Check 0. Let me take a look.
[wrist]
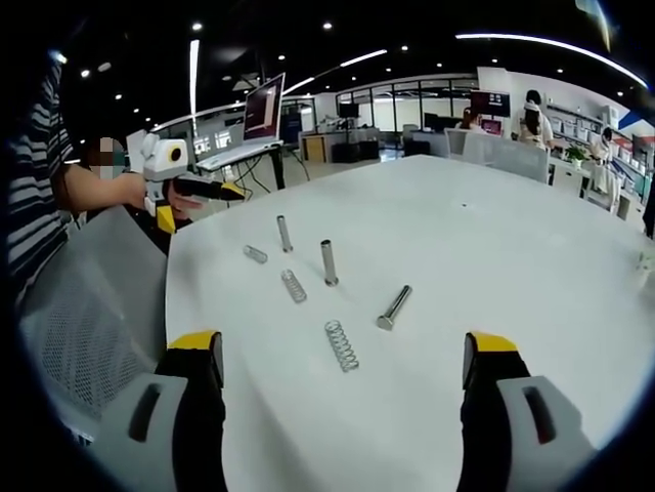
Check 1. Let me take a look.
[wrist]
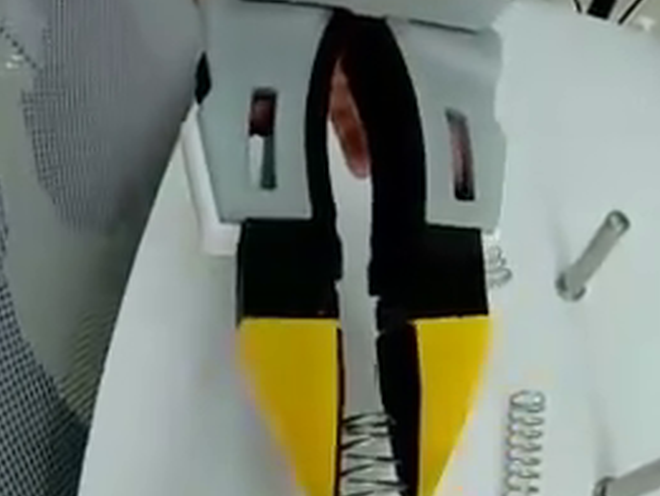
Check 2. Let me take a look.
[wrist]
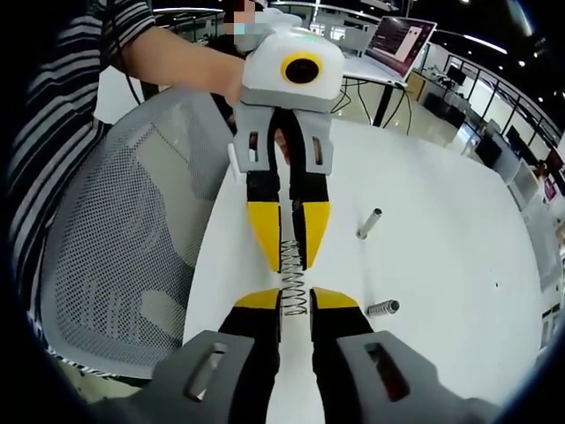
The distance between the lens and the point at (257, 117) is 5.2 inches.
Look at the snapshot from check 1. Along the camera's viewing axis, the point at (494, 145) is 5.5 inches out.
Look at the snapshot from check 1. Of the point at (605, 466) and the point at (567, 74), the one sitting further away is the point at (567, 74).
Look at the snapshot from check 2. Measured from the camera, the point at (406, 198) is 12.1 inches away.
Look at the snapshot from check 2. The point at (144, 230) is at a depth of 7.1 inches.
